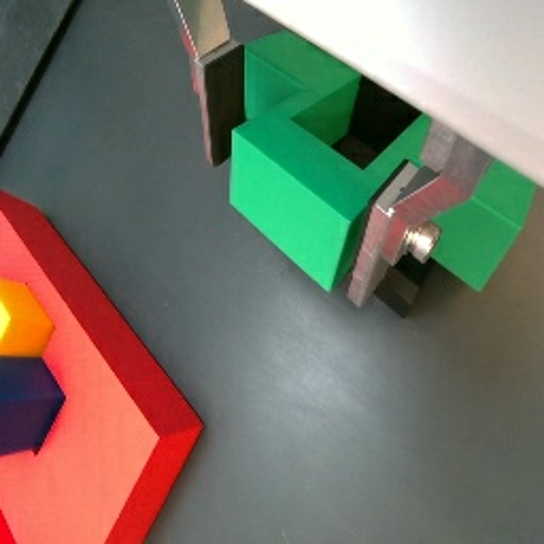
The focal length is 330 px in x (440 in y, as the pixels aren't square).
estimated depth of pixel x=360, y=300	0.138m
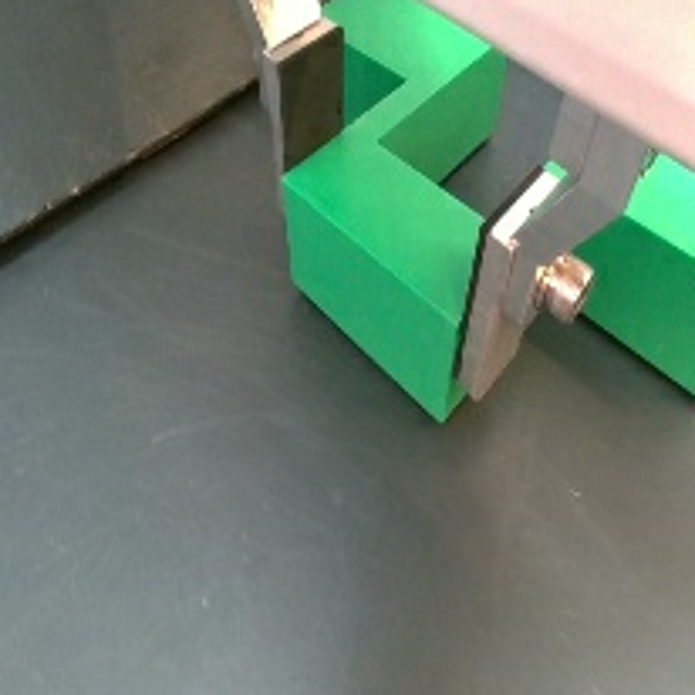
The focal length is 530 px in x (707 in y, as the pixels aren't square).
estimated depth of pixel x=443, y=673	0.112m
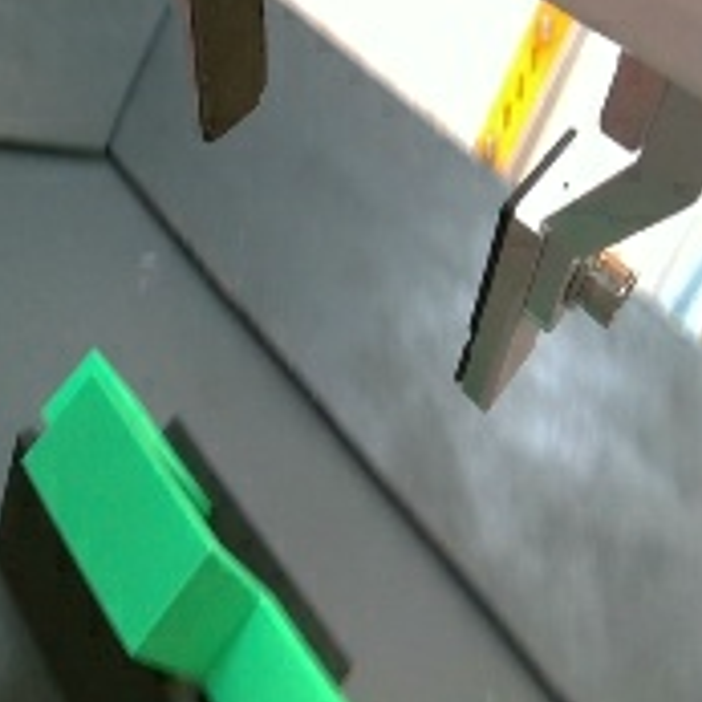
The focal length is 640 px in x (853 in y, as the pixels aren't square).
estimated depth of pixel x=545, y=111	0.534m
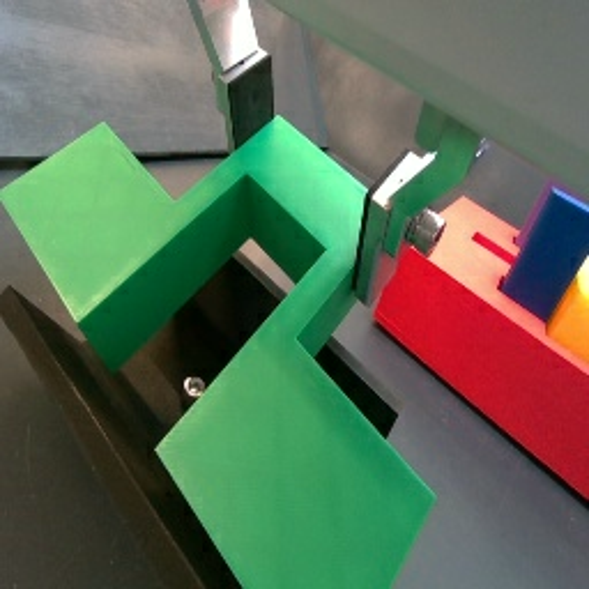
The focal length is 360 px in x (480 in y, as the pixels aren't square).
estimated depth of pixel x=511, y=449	0.224m
